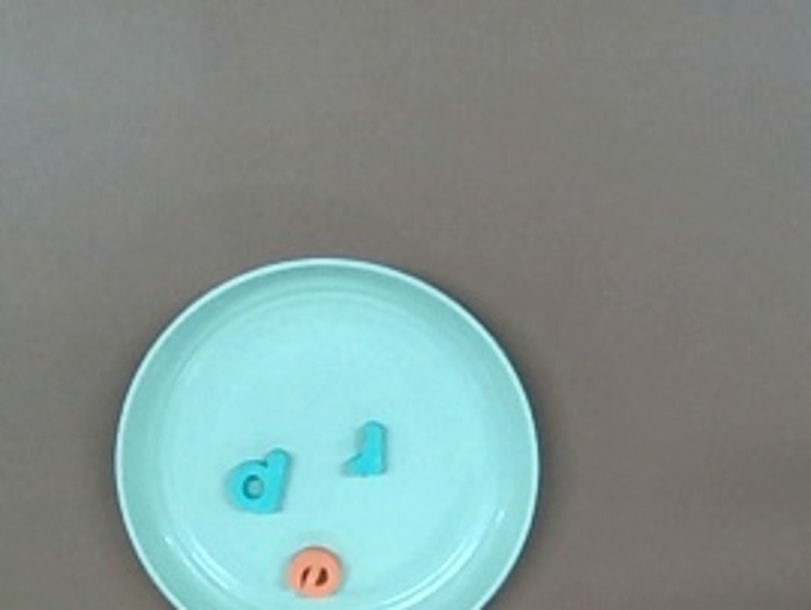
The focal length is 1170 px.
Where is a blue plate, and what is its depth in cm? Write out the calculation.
Pixel: (325, 440)
Endpoints: (139, 371), (515, 559)
Size in pixels = √((515 − 139)² + (559 − 371)²) = 420 px
Real size ≈ 19.9 cm
Distance = focal length × real size ÷ size in pixels = 1170 × 19.9 ÷ 420 = 55.4 cm
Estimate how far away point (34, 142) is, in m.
0.540
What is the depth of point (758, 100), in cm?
54.1
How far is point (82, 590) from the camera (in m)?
0.587
